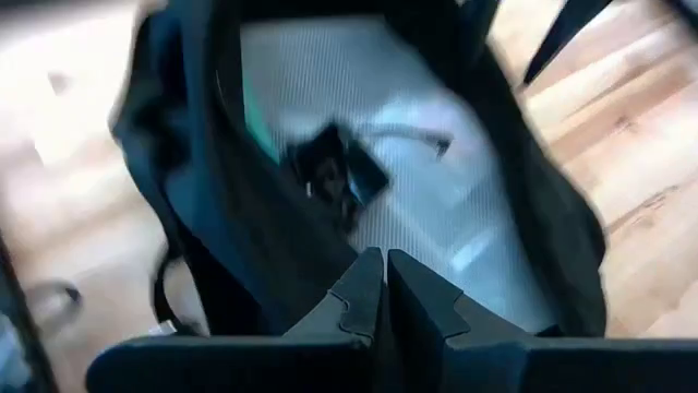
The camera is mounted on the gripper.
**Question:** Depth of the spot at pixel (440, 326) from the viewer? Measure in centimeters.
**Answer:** About 6.1 centimetres.

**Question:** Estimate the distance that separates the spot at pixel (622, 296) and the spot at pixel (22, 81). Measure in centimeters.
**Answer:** About 62.6 centimetres.

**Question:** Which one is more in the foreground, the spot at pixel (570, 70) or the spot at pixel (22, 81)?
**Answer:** The spot at pixel (22, 81).

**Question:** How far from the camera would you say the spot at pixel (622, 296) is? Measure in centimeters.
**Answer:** About 35.9 centimetres.

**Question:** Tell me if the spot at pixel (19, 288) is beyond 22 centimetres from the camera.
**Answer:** Yes.

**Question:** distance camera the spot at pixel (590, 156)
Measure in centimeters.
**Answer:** About 40.8 centimetres.

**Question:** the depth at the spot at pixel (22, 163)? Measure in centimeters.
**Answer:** About 30.8 centimetres.

